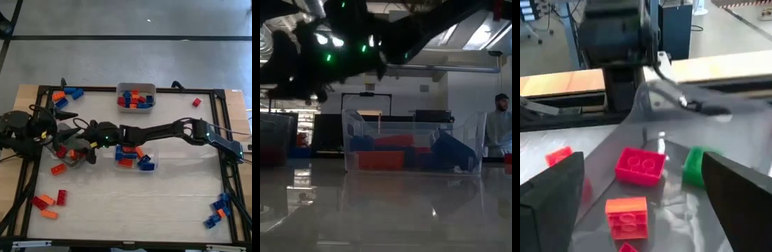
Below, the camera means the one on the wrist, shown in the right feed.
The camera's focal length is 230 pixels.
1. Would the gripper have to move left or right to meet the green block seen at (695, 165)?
Right
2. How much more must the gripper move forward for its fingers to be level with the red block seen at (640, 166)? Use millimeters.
112 millimeters
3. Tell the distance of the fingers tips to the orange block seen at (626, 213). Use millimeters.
83 millimeters
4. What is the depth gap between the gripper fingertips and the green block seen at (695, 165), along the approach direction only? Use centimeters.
11.1 centimeters
